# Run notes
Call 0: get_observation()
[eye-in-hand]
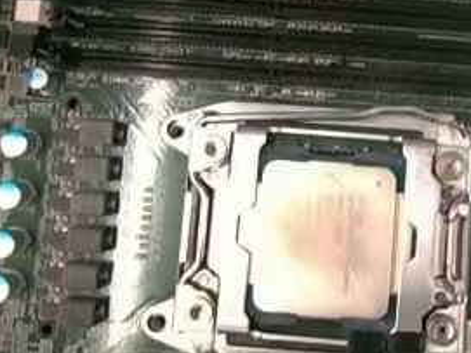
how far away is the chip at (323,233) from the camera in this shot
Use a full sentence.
From where the picture was taken, the chip at (323,233) is about 196 mm away.

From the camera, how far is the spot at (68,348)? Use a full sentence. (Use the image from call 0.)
The spot at (68,348) lies at roughly 214 mm from the camera.

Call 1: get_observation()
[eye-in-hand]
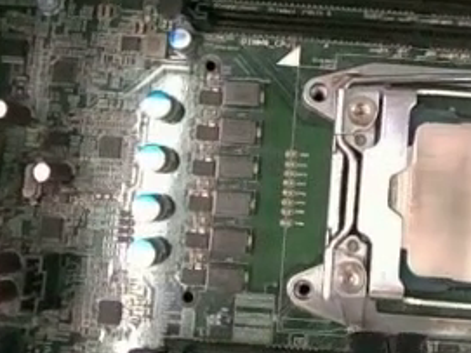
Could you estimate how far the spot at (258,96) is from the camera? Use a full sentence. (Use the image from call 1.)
The camera sees the spot at (258,96) at a depth of 193 mm.

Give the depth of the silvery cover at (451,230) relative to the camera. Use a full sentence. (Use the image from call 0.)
The scene depth at the silvery cover at (451,230) is 193 mm.

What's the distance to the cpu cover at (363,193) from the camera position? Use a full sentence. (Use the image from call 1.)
Measured from the camera, the cpu cover at (363,193) is 190 mm away.

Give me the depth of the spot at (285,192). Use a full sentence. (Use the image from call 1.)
Measured from the camera, the spot at (285,192) is 198 mm away.

